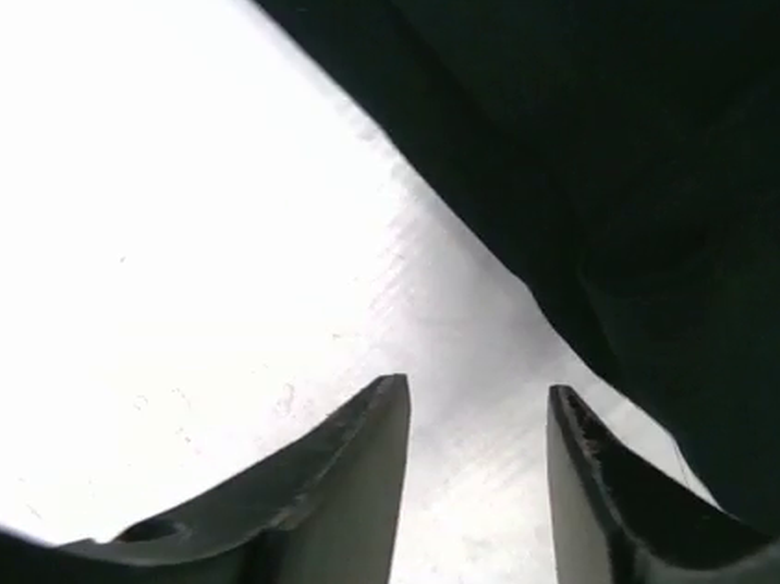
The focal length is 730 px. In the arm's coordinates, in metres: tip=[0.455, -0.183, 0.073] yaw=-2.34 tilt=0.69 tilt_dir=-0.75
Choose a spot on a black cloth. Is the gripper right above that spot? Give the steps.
Black cloth: pixel (764, 113)
Where the gripper would land: (486, 340)
Error right in the picture: about 0.066 m
Error up in the picture: about 0.060 m
Picture right, in the arm's axes = (cos(yaw), sin(yaw)) = (cos(-2.34), sin(-2.34)) = (-0.696, -0.718)
Picture up, in the arm's axes = (-sin(yaw), cos(yaw)) = (0.718, -0.696)
Move = error right * picture right + error up * picture up = 0.066 * (-0.696, -0.718) + 0.060 * (0.718, -0.696) = (-0.003, -0.089) m
New position = tip + move = (0.455, -0.183) + (-0.003, -0.089) = (0.452, -0.272) m
Distance to move = sqrt((-0.003)^2 + (-0.089)^2) = 0.089 m
Lined up (within 0.02 m)? 0.089 >= 0.02, so no
